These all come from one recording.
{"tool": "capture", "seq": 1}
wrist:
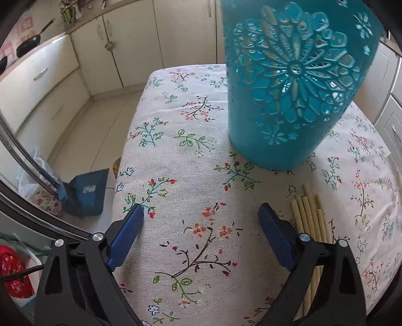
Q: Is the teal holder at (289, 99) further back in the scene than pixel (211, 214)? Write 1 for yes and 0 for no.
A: 0
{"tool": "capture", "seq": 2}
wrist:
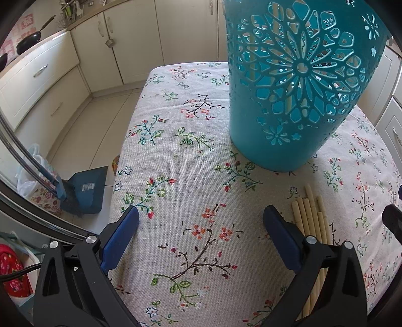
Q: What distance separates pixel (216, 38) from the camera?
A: 28.9 inches
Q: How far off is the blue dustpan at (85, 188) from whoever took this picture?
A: 22.3 inches
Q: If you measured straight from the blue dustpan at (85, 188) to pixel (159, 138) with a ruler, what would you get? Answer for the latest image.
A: 25.6 inches
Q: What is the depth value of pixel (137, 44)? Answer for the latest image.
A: 29.0 inches
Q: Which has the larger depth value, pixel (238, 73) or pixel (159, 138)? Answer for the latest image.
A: pixel (159, 138)
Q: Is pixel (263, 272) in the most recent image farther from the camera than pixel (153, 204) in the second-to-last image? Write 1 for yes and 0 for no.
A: 0
